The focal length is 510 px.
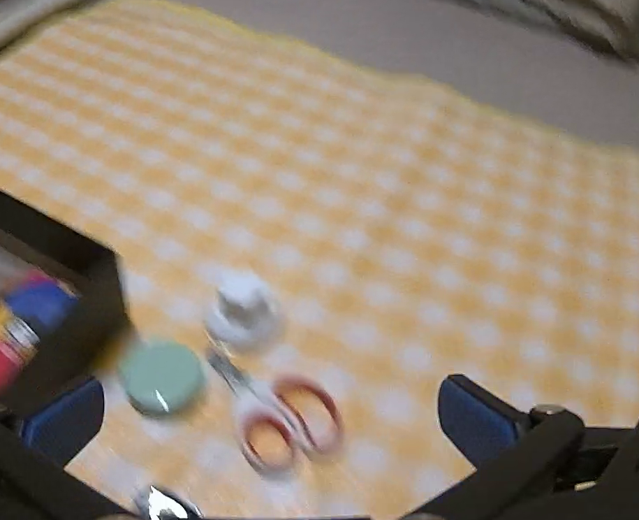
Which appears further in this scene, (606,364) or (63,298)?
(606,364)

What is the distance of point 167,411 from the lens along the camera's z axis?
0.953ft

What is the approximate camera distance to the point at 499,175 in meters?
0.476

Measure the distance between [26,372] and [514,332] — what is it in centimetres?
31.7

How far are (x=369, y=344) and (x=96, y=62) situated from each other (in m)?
0.451

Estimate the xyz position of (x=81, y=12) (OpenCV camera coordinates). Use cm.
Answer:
(-32.4, -34.4, 60.5)

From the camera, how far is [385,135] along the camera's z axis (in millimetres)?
501

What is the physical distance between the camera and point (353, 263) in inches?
15.56

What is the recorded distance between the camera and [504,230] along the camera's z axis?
1.403ft

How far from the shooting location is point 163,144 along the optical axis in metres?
0.462

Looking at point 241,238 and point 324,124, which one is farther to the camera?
point 324,124

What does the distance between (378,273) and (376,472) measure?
6.12 inches

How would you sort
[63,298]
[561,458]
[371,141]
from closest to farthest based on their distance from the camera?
[561,458] → [63,298] → [371,141]

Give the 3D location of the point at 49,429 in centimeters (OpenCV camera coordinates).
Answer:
(-5.7, 3.7, 9.7)

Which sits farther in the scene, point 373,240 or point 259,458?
point 373,240

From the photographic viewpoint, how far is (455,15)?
2.411 ft

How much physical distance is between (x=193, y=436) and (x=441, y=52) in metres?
0.567

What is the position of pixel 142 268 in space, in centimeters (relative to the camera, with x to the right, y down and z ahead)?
(-13.1, 0.6, 37.0)

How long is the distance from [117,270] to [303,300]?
0.134 m

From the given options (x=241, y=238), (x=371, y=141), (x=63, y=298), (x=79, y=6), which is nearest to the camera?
(x=63, y=298)

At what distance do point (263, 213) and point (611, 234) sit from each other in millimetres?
316

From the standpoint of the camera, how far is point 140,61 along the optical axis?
54.7 cm

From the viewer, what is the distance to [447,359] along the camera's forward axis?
341 millimetres
